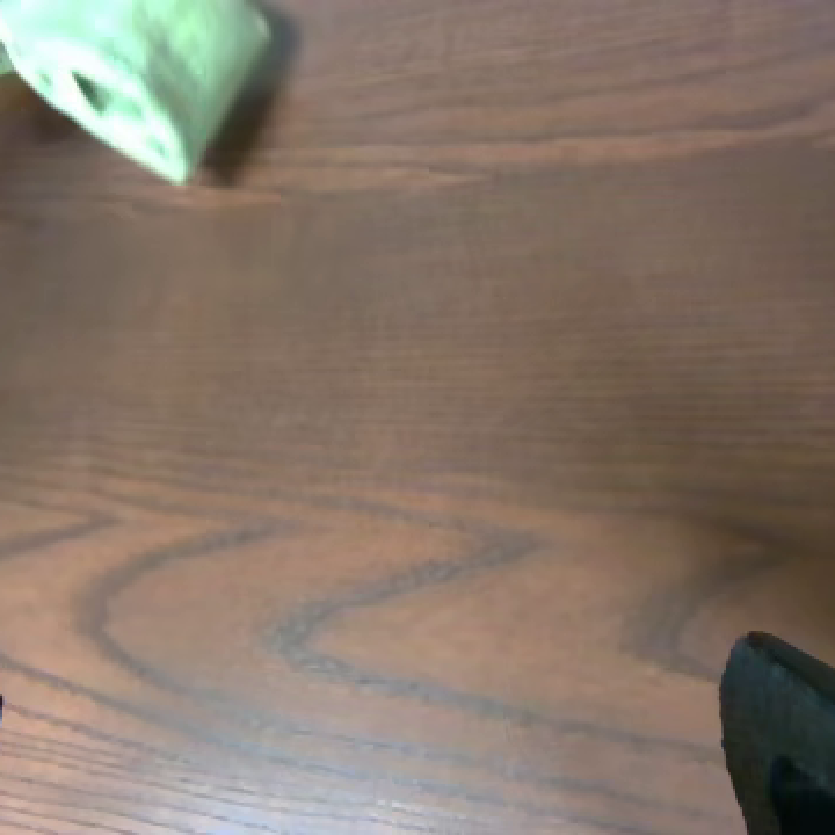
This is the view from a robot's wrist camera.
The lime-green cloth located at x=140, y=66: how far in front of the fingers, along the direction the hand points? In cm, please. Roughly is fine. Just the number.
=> 31
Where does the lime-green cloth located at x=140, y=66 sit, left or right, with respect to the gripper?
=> left
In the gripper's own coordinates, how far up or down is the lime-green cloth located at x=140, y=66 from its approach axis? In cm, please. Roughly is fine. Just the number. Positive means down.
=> -7
